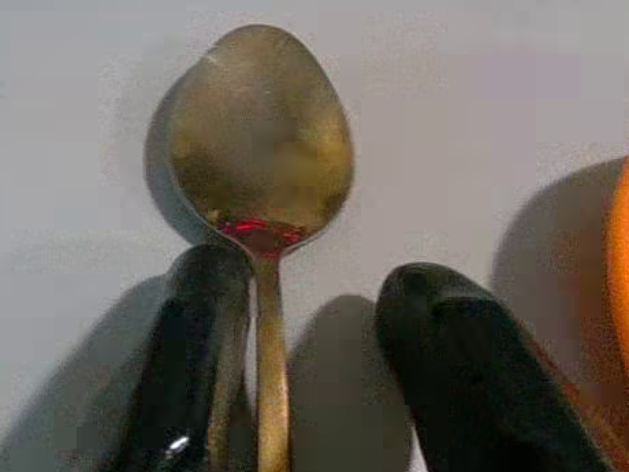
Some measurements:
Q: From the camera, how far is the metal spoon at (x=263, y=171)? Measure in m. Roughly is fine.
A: 0.11m
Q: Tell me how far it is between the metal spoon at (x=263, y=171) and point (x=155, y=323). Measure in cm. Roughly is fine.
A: 5cm
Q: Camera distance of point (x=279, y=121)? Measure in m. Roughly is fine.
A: 0.12m
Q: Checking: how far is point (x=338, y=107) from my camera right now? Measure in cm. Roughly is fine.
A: 12cm
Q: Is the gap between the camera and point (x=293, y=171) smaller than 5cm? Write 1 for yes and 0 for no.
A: 0
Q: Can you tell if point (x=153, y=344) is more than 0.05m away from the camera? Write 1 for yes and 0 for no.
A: 1
